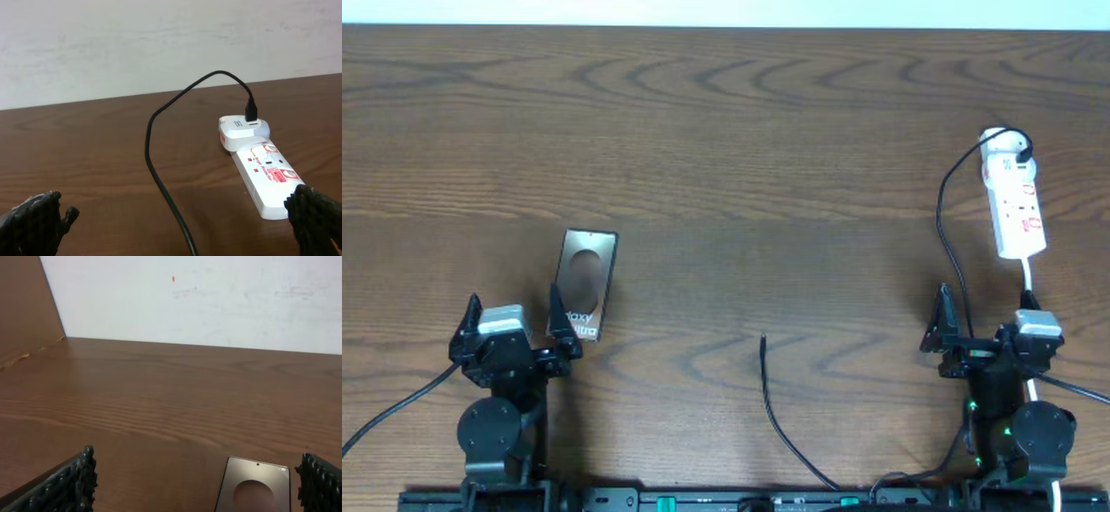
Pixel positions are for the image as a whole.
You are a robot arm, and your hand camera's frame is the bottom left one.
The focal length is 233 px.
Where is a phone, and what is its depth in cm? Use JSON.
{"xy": [254, 483], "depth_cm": 27.1}
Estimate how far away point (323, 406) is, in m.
0.398
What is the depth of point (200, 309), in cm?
57.9
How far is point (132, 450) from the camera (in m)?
0.316
